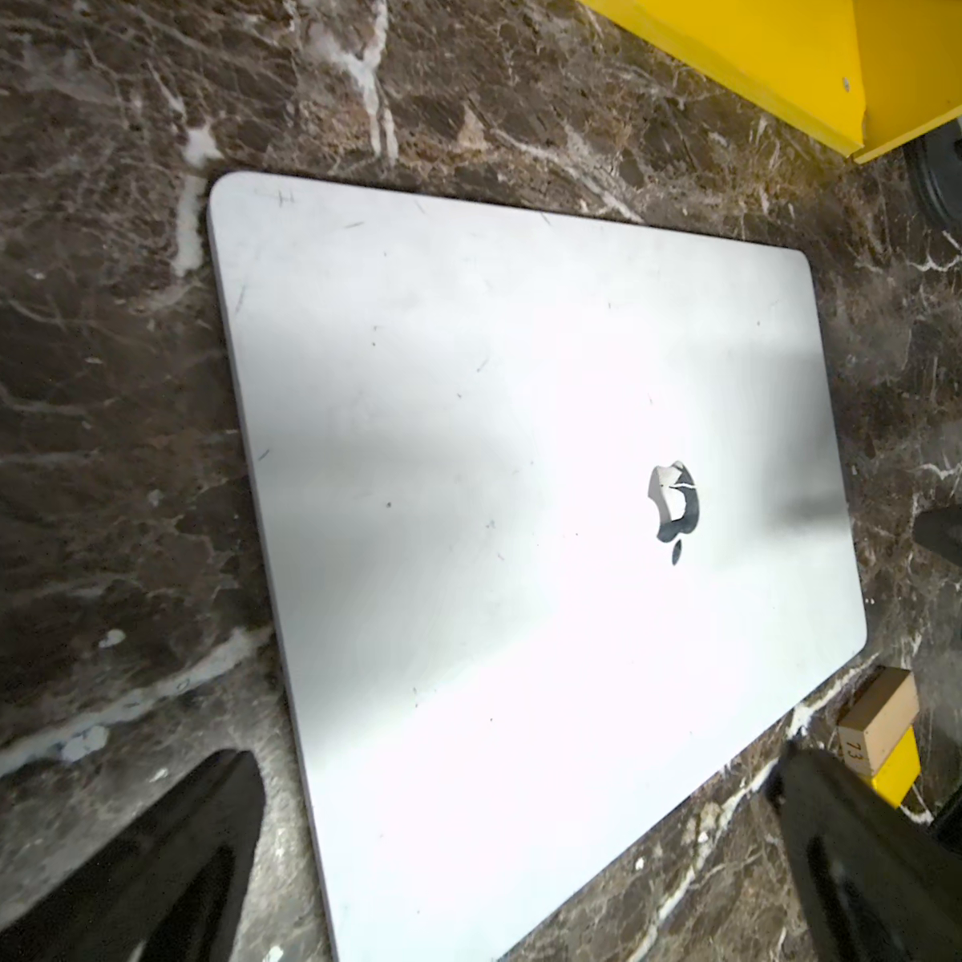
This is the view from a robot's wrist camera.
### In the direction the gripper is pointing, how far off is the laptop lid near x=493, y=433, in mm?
Looking down the gripper's axis, the fingertips are behind the laptop lid near x=493, y=433 by 101mm.

